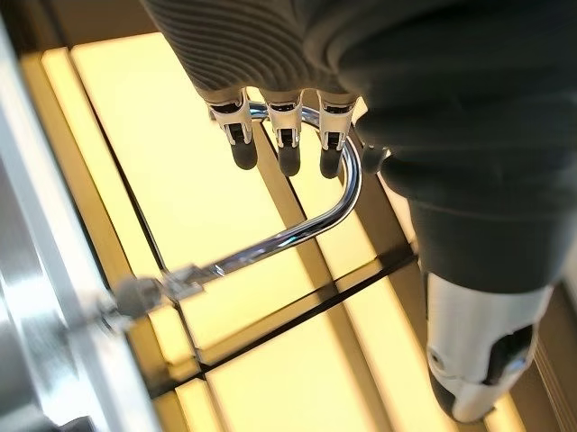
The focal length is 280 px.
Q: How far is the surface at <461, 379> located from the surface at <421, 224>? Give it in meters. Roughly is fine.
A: 0.05
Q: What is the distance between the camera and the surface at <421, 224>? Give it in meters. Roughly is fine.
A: 0.07
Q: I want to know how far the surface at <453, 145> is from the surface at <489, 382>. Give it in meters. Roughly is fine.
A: 0.07
